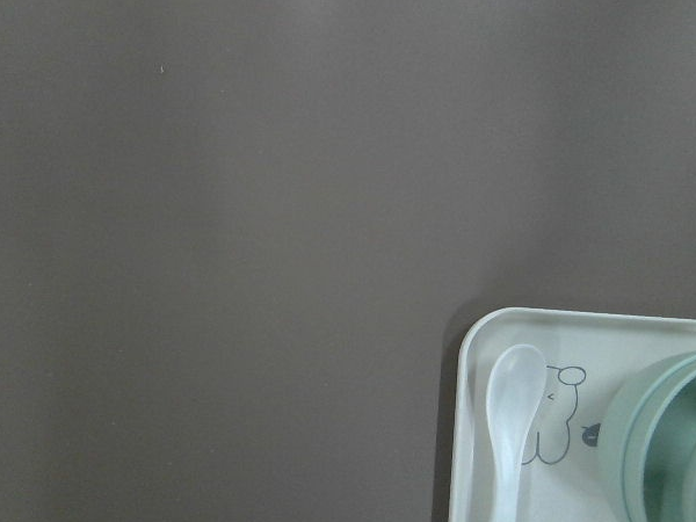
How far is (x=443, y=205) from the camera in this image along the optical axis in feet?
1.110

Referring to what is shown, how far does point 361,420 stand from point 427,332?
6.7cm

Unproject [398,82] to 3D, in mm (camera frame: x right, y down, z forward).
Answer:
(31, -110, 336)

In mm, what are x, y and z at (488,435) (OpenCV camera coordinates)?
(85, 105, 323)

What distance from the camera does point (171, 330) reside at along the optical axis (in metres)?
0.309

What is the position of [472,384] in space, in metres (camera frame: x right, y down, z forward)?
(0.077, 0.076, 0.331)

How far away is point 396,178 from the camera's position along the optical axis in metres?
0.334

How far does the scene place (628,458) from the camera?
0.926 ft

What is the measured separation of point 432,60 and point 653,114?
6.19 inches

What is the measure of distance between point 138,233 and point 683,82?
14.55 inches

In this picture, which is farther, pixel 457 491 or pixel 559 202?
pixel 559 202

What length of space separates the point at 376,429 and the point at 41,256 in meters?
0.217

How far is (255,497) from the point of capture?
313mm

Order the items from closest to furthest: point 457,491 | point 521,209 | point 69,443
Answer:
1. point 69,443
2. point 457,491
3. point 521,209

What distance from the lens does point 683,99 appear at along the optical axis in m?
0.368

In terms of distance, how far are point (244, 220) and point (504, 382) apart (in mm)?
181

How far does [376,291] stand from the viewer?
32.9 centimetres

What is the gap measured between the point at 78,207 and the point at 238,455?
16.9 cm

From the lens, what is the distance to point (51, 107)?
30.4 cm

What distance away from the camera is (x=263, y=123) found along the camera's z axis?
0.322m

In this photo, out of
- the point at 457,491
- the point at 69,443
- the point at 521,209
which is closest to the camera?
the point at 69,443

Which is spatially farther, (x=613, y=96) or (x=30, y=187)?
(x=613, y=96)
